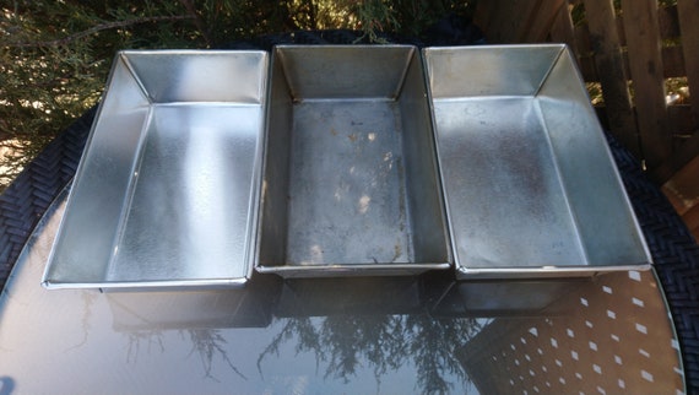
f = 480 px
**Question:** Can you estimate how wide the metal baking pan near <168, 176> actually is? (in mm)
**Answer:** 134 mm.

